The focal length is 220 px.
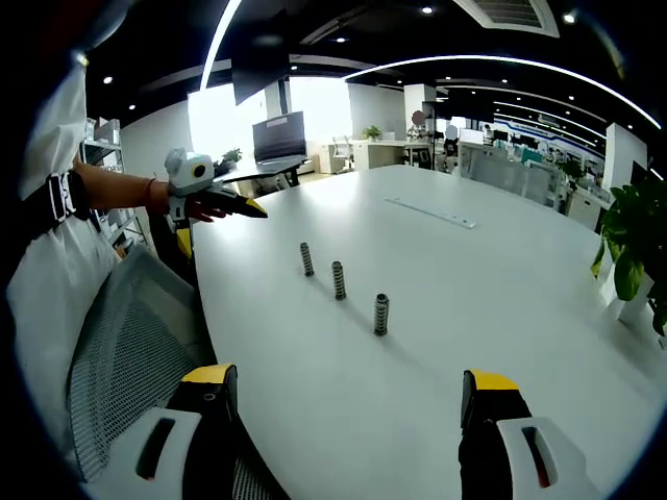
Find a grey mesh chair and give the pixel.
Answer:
[125, 333]

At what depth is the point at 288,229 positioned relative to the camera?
533mm

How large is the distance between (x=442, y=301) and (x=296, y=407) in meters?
0.23

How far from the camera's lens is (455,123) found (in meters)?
3.58

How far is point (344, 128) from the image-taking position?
4.47 metres

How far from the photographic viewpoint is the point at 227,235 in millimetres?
541

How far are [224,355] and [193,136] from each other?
4365 mm

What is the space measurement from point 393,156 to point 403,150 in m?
0.30

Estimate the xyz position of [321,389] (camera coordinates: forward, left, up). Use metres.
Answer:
(0.204, 0.022, -0.127)

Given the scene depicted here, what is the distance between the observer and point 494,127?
4074 mm

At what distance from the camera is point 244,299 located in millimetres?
326

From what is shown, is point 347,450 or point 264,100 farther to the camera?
point 264,100

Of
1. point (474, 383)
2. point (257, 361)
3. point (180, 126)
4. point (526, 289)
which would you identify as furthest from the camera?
point (180, 126)

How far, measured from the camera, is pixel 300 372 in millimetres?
221

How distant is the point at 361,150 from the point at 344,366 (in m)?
4.12

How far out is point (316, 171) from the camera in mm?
4638

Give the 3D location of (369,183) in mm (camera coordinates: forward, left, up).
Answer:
(850, -106, 335)

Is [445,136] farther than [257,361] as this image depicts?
Yes
